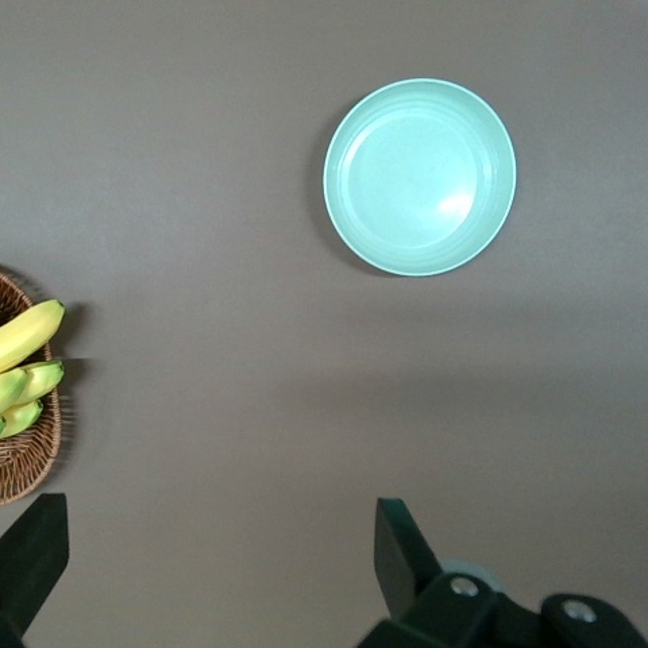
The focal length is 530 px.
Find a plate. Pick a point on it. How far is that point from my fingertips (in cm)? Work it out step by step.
Where the fingertips would meet: at (222, 527), depth ≈ 16.4 cm
Plate: at (420, 155), depth ≈ 55.2 cm
Ahead = object depth − fingertip depth = 55.2 − 16.4 = 38.8 cm
Right of the fingertips ≈ 18.5 cm
Down from the fingertips ≈ -24.6 cm
Straight-line distance = √(ahead² + right² + down²) = √(38.8² + 18.5² + (-24.6)²) = 49.5 cm
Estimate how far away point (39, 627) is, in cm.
63.6
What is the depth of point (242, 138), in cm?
55.7
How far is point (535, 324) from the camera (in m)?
0.578
